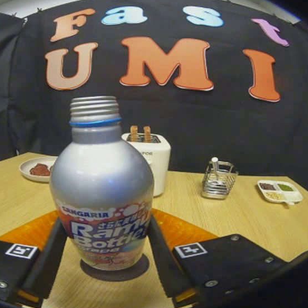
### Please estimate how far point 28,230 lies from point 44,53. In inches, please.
40.6 inches.

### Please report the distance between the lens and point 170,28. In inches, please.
24.1 inches.

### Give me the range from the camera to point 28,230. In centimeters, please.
8.8 centimeters.

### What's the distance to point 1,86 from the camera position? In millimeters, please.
588 millimeters.

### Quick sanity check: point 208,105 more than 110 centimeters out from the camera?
No.

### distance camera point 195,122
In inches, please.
29.0 inches.

